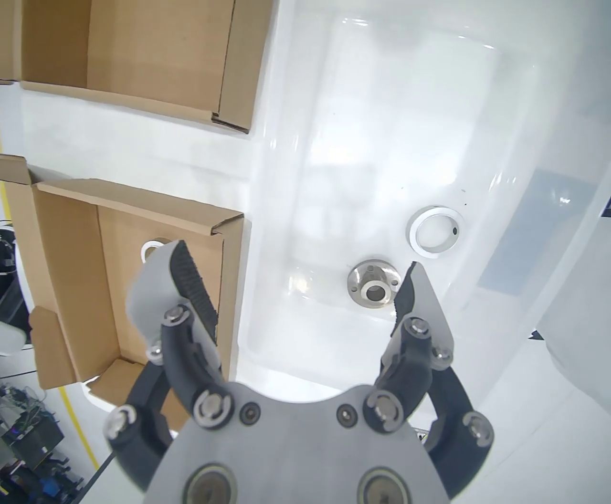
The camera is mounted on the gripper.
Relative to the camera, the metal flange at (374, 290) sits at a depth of 23.2 centimetres.
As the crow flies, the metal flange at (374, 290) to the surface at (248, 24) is 24.7 centimetres.
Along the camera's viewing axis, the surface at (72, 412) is 199.5 centimetres out.
